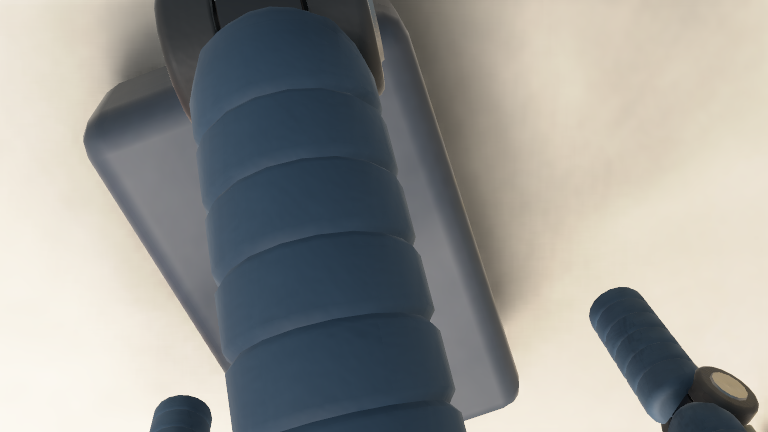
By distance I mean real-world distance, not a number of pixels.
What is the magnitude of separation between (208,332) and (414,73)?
87mm

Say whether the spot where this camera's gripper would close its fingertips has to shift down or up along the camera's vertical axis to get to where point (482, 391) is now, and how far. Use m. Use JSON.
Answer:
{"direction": "down", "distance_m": 0.042}

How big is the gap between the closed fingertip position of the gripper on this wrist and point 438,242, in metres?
0.018

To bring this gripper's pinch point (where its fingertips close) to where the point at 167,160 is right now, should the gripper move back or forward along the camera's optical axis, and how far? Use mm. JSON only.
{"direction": "back", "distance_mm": 19}

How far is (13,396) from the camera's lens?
22.9 centimetres

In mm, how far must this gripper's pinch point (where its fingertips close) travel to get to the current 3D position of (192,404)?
65

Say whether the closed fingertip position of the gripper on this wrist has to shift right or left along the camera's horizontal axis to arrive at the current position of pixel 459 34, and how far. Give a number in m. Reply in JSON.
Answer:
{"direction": "right", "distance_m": 0.024}

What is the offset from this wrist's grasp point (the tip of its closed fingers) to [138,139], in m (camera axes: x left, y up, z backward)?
(0.052, 0.027, 0.022)

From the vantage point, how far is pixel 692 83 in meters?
0.201

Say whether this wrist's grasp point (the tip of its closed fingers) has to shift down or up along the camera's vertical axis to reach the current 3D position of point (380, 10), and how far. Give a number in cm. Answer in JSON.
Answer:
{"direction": "up", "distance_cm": 5.6}

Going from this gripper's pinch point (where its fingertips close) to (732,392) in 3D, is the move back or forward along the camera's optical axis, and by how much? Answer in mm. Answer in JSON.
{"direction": "back", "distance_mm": 21}

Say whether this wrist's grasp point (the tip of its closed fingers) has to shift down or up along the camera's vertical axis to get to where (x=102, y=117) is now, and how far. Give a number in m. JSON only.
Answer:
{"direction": "up", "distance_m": 0.032}

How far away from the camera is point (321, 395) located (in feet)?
0.138

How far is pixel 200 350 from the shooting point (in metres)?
0.229

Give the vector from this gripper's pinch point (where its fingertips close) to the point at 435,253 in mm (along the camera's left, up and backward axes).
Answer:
(-17, 0, -2)

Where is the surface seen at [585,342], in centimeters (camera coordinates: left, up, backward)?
(-7.3, -4.6, -24.8)

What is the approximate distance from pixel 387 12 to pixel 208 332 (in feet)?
0.311

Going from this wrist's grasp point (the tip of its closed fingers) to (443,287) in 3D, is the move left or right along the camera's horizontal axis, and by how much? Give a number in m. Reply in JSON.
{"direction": "right", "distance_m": 0.019}

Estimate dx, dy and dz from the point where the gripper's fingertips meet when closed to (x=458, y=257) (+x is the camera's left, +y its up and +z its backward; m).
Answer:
(-0.023, -0.001, -0.005)

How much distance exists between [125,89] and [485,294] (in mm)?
107
